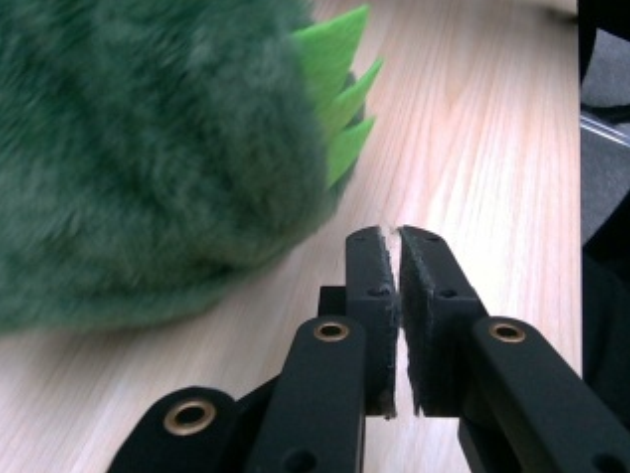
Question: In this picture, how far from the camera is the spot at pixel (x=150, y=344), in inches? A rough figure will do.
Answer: Around 5 inches.

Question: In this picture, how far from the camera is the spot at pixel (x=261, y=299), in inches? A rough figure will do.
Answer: Around 5 inches.

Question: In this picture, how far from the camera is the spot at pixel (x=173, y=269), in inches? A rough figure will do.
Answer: Around 4 inches.

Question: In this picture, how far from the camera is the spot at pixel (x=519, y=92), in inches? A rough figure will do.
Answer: Around 8 inches.

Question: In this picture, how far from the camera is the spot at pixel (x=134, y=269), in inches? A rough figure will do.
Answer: Around 4 inches.

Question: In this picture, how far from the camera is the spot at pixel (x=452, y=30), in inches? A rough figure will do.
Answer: Around 9 inches.

